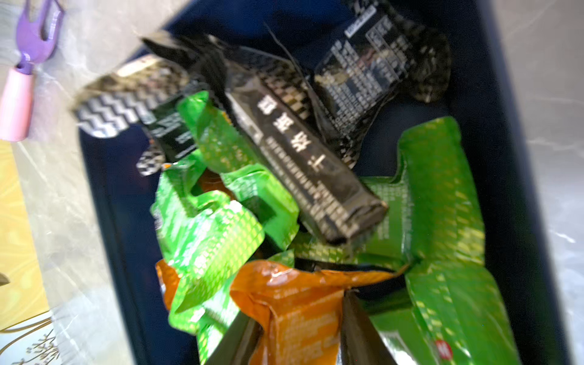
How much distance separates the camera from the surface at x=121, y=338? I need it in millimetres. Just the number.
248
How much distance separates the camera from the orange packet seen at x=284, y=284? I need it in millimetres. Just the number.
73
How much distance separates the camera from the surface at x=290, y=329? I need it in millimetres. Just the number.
68
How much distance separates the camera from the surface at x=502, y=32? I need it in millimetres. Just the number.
85
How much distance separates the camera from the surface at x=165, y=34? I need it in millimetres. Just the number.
85
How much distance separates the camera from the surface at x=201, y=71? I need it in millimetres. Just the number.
81
